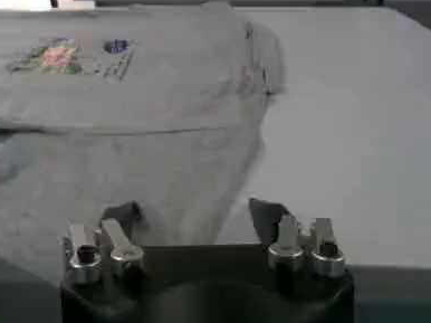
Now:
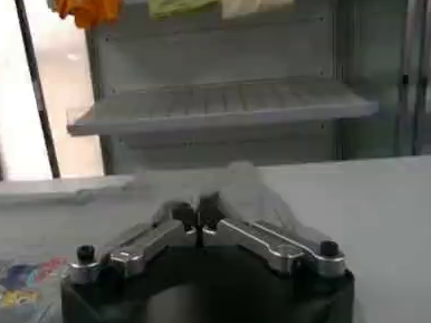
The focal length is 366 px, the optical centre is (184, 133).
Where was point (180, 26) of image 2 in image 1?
out of view
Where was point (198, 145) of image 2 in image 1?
hidden
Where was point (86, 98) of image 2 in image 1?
out of view
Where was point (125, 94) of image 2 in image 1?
out of view
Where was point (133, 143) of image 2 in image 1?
hidden
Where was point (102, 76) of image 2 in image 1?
out of view
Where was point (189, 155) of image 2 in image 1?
hidden
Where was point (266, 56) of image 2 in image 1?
out of view
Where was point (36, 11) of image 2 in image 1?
out of view
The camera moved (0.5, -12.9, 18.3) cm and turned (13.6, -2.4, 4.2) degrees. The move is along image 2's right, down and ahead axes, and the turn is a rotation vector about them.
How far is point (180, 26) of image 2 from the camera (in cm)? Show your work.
Same point in image 1: out of view, so can't triangulate
Estimated depth ≈ 133.9 cm
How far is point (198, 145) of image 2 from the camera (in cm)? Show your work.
Same point in image 1: hidden, so can't triangulate
Estimated depth ≈ 145.0 cm
